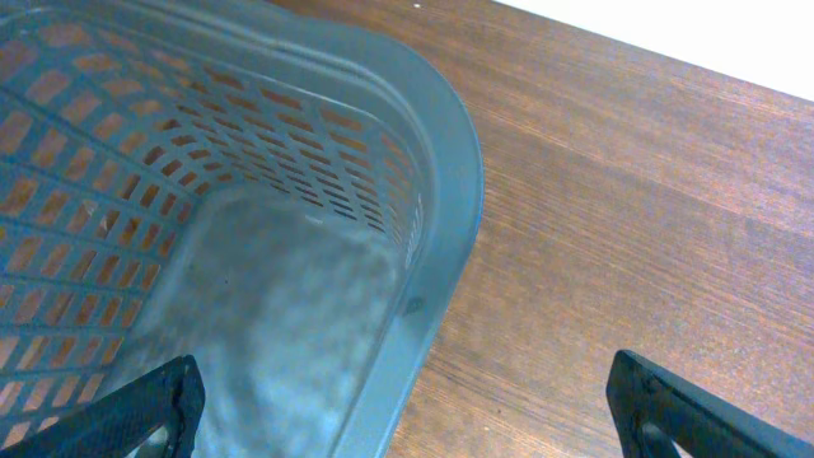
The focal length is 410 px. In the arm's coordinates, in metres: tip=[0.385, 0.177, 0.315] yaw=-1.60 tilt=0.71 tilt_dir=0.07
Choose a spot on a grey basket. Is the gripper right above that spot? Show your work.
Grey basket: pixel (219, 126)
Going straight down, the gripper lands at: (415, 365)
Offset right in the picture ≈ -0.153 m
Offset up in the picture ≈ 0.157 m
Picture right, in the arm's axes = (cos(yaw), sin(yaw)) = (cos(-1.60), sin(-1.60)) = (-0.029, -1.000)
Picture up, in the arm's axes = (-sin(yaw), cos(yaw)) = (1.000, -0.029)
Move = offset right × picture right + offset up × picture up = -0.153 × (-0.029, -1.000) + 0.157 × (1.000, -0.029) = (0.161, 0.148) m
Target = tip + move = (0.385, 0.177) + (0.161, 0.148) = (0.546, 0.325) m
Length of the move = √(0.161² + 0.148²) = 0.219 m
Lined up (within 0.02 m)? 0.219 ≥ 0.02, so no
